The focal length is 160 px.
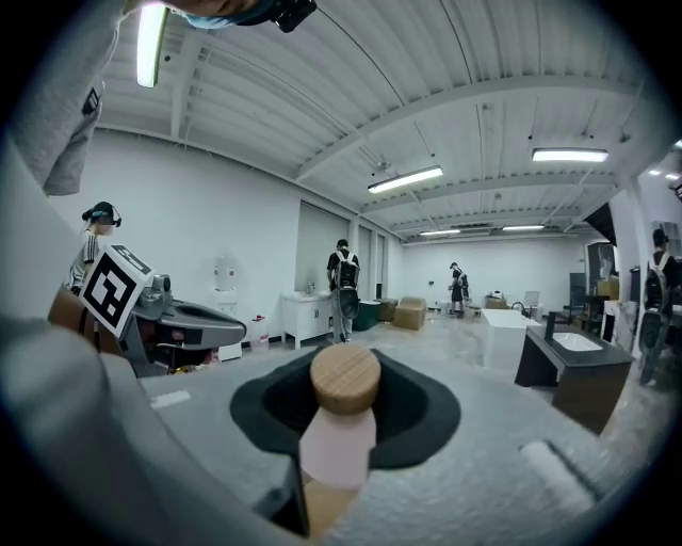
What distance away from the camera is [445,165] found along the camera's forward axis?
2187 millimetres

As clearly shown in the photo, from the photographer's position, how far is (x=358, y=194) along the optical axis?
3.53m

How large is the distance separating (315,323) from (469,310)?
4735 millimetres

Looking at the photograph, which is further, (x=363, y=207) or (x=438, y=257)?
(x=438, y=257)

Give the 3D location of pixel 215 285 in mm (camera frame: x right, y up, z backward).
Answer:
(-1658, -264, -1705)

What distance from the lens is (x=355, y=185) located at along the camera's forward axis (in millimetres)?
3131

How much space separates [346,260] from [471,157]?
2.65 meters

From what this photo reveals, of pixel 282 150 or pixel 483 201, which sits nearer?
pixel 282 150

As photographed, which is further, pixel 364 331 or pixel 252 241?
pixel 364 331

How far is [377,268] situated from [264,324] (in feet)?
13.62

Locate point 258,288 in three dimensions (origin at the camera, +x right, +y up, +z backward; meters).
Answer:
(-1.358, -0.372, -2.294)

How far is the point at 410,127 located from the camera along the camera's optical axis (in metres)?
1.57

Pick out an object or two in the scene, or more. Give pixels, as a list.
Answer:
- pale pink bottle (337,442)
- round wooden cap (344,379)

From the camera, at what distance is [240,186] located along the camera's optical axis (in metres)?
2.05

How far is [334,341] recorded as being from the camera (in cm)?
260.9

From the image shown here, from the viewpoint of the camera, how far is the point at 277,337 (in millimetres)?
2497

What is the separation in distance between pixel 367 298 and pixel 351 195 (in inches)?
119.76

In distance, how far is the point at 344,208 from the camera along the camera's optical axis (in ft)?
12.98
